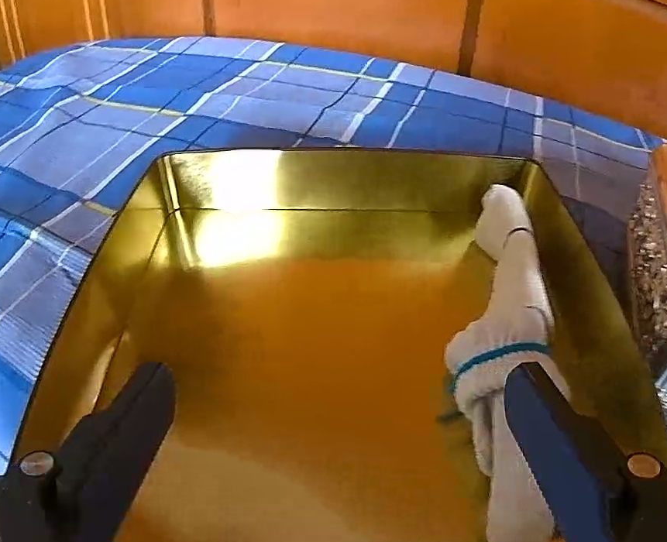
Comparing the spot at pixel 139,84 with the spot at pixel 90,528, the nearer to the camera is the spot at pixel 90,528.
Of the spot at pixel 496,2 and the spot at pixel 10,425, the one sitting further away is the spot at pixel 496,2.
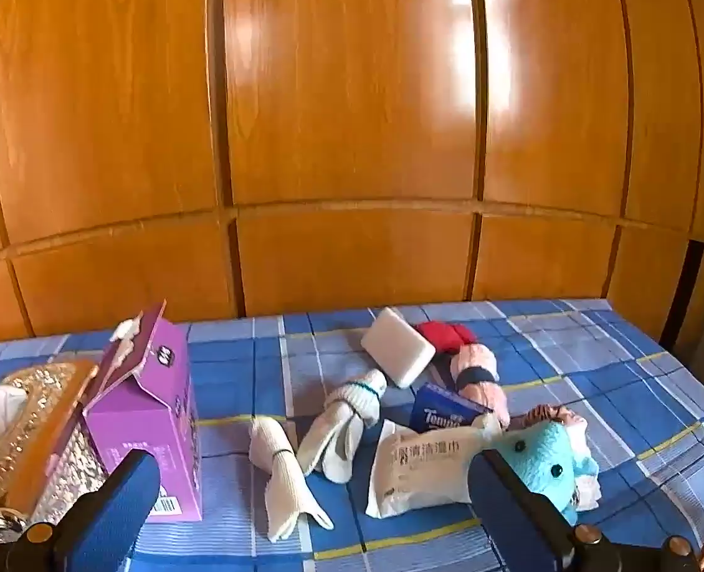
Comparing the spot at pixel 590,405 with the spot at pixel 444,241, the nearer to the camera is the spot at pixel 590,405.
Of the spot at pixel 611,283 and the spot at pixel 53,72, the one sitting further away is the spot at pixel 611,283.
